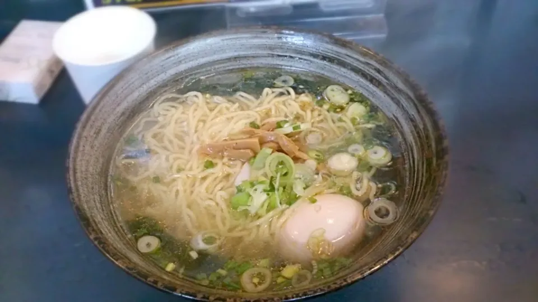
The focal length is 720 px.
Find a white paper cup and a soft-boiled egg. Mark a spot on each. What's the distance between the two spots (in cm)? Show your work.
White paper cup: at (102, 45), depth ≈ 55.1 cm
Soft-boiled egg: at (323, 224), depth ≈ 44.0 cm
Difference across the image ≈ 20.3 cm
Depth difference = 55.1 - 44.0 = 11.1 cm
Total distance = sqrt(difference across the image^2 + depth difference^2) = sqrt(20.3^2 + 11.1^2) = 23.1 cm
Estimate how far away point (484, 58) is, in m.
0.613
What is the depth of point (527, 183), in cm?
51.0
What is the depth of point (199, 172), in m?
0.485
